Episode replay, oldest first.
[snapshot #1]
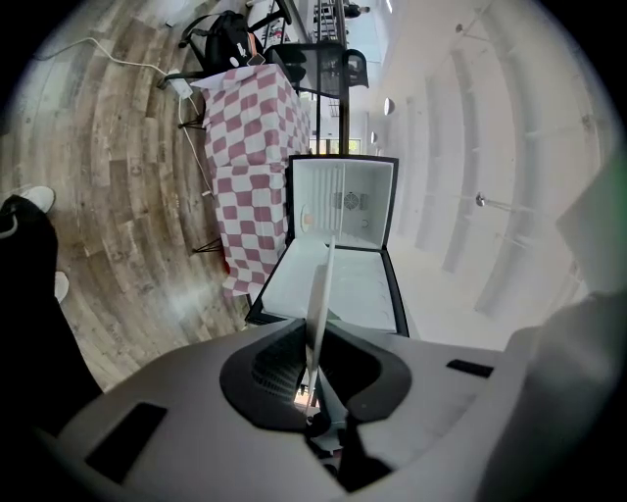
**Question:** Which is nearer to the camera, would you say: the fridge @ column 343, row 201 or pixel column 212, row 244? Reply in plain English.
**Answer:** The fridge @ column 343, row 201 is the nearer one.

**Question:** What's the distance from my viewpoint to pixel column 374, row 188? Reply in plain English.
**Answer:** Pixel column 374, row 188 sits about 28.6 inches away.

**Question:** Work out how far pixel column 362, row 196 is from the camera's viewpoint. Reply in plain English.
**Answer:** Looks like 29.8 inches.

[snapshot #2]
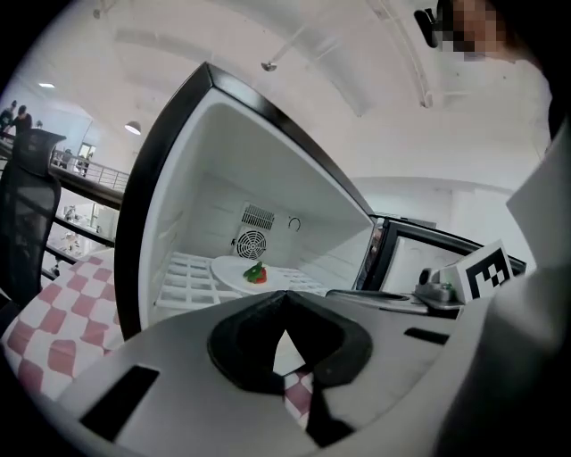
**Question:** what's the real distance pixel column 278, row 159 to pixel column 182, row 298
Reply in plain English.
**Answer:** They're about 7.7 inches apart.

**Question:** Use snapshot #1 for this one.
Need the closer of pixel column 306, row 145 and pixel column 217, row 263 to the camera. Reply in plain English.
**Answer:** Looks like pixel column 306, row 145.

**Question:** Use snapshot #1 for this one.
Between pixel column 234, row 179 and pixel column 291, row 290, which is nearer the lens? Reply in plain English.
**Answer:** Pixel column 291, row 290 is nearer.

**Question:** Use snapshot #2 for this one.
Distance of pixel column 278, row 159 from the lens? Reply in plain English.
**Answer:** Roughly 5.6 inches.

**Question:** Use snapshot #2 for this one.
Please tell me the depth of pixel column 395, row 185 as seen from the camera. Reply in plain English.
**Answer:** Close to 60.4 inches.

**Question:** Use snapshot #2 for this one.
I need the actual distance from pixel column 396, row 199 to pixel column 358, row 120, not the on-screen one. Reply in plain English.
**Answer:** Close to 65.1 inches.

